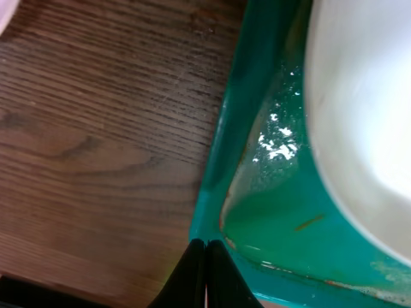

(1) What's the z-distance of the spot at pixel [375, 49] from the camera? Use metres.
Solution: 0.076m.
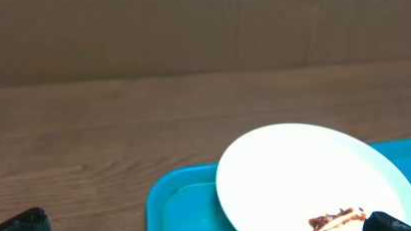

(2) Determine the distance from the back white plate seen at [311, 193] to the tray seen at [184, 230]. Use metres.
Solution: 0.131m.
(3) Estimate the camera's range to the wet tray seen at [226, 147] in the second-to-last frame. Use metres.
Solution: 0.109m.
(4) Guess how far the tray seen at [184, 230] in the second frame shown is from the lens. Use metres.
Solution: 0.299m.
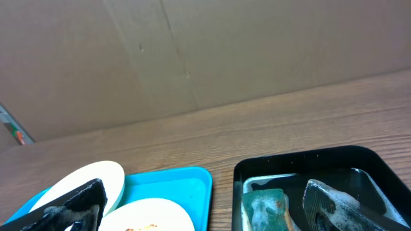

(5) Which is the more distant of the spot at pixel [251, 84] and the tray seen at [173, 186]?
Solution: The spot at pixel [251, 84].
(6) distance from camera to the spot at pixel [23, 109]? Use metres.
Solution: 0.796m.
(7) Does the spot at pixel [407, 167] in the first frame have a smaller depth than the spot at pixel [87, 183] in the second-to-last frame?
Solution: Yep.
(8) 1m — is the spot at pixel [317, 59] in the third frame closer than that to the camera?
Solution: Yep.
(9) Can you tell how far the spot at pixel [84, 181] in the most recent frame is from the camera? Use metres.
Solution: 0.437m.
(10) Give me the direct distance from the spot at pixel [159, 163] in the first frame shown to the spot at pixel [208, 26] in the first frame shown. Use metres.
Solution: 0.064m.
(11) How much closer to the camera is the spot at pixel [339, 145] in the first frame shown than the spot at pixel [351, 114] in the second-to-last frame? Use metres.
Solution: 0.384m.
